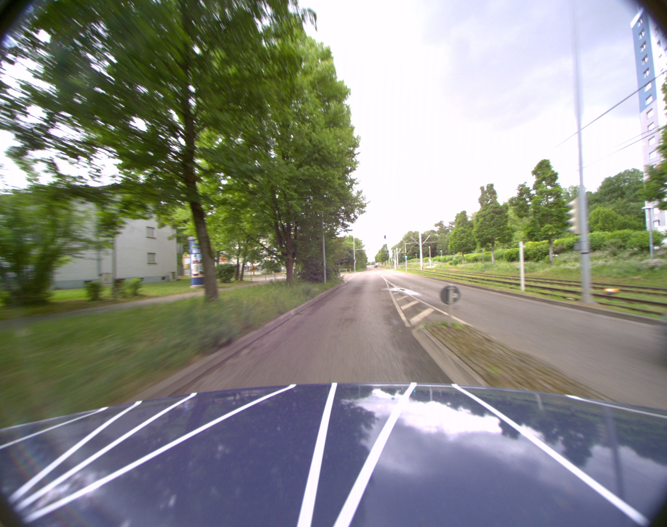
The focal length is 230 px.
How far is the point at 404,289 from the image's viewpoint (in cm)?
1622

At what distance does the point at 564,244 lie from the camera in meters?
26.4

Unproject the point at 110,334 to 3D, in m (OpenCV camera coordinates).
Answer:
(-4.94, 1.50, 5.16)

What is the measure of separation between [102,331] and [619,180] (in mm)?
123252

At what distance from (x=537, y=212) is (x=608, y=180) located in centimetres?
9560

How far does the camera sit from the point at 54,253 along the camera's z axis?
10.1 meters

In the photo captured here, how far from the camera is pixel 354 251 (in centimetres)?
6455

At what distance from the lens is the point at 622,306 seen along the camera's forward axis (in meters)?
8.57

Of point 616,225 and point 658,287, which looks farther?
point 616,225

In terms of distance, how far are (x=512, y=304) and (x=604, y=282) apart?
35.9 feet

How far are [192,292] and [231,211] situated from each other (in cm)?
682

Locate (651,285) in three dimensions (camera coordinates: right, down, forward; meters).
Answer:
(16.16, 0.98, 11.96)

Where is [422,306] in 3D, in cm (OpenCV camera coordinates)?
(352, 161, 936)

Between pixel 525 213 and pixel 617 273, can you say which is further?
pixel 525 213

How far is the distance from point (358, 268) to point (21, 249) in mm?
60836

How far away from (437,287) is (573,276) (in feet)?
33.8

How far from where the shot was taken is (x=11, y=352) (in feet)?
12.3

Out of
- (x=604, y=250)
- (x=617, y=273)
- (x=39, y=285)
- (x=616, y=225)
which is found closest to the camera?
(x=39, y=285)

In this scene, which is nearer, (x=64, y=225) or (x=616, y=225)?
(x=64, y=225)

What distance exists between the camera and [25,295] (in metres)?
10.1

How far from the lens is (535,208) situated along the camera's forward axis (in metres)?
20.0

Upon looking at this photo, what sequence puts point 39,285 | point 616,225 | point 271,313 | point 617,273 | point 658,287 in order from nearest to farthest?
point 271,313, point 39,285, point 658,287, point 617,273, point 616,225

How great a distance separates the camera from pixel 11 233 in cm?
908
